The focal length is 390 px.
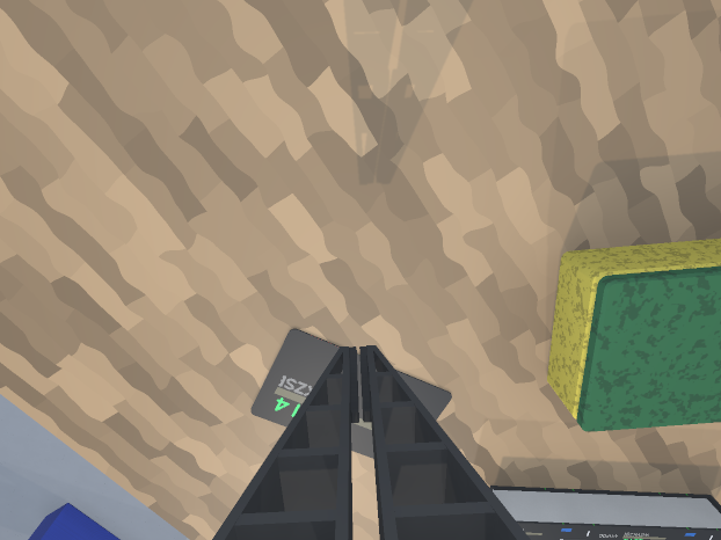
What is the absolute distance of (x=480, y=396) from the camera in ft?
0.632

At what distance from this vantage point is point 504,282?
0.170 metres

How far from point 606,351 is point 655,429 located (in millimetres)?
99

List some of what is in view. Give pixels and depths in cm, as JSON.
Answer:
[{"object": "sponge", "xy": [643, 335], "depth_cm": 14.2}]

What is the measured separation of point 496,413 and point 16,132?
0.236m

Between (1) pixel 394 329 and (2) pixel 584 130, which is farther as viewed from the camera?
(1) pixel 394 329

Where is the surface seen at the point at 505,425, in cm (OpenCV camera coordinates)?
(7.4, 8.0, 20.0)

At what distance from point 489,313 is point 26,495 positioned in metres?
1.696

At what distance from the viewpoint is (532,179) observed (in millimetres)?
154

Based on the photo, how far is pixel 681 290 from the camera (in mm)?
136

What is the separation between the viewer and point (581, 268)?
0.493ft

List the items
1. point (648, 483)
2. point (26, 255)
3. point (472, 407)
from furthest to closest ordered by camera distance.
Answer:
1. point (648, 483)
2. point (472, 407)
3. point (26, 255)

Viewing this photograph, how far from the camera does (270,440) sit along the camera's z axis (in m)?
0.201

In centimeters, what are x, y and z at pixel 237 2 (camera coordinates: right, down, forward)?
(-4.1, -8.9, 13.1)

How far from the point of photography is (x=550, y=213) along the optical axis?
159 millimetres

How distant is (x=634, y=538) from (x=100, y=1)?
32.9cm

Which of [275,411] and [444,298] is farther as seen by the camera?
[275,411]

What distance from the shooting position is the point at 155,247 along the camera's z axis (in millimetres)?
162
